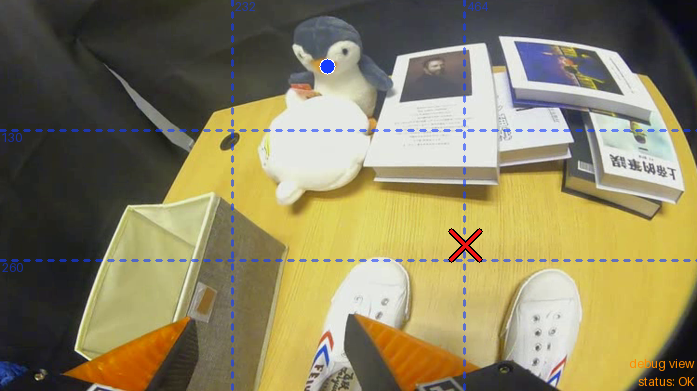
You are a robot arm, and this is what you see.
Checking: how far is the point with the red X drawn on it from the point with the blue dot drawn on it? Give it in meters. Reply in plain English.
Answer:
The distance from the point with the red X drawn on it to the point with the blue dot drawn on it is 0.315 m.
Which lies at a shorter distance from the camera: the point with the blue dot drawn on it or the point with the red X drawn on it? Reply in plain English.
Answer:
In the depth comparison of the point with the blue dot drawn on it and the point with the red X drawn on it, the closer one is the point with the red X drawn on it.
